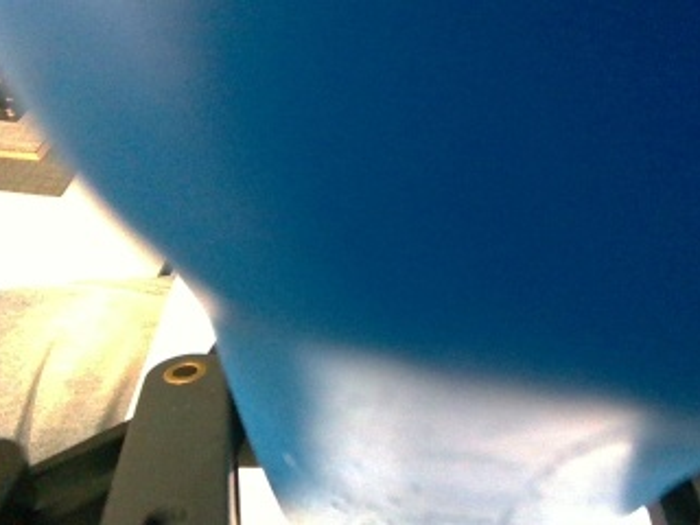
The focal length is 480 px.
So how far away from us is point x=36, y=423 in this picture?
~33.2cm
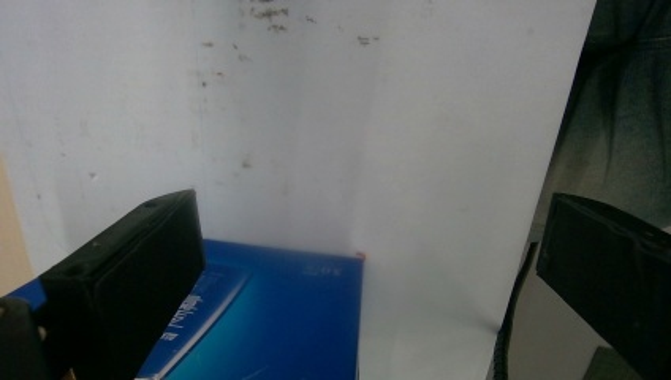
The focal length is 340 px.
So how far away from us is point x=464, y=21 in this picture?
~25.4cm
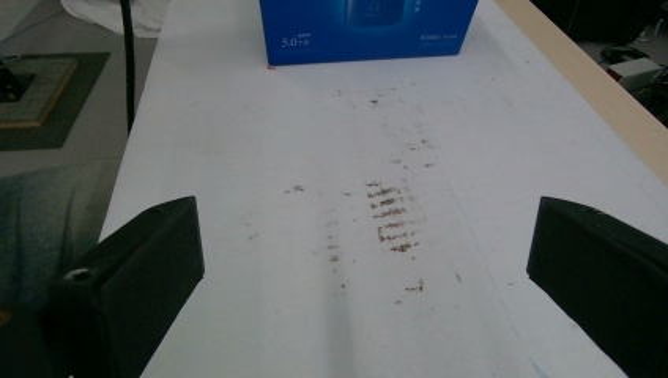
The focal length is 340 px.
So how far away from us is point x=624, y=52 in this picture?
~169.2cm
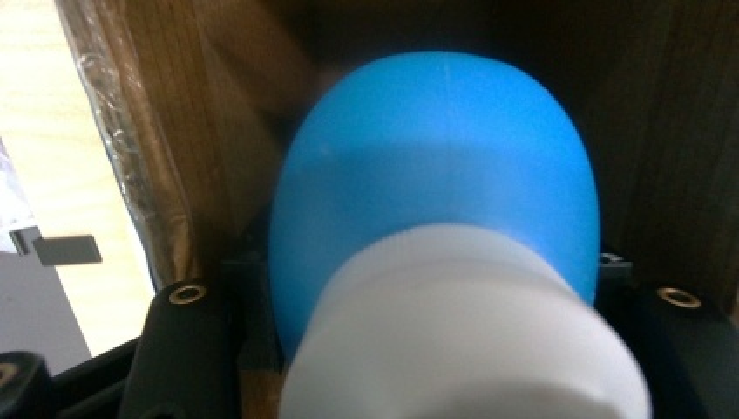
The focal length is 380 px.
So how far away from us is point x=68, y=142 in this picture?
~24.2cm
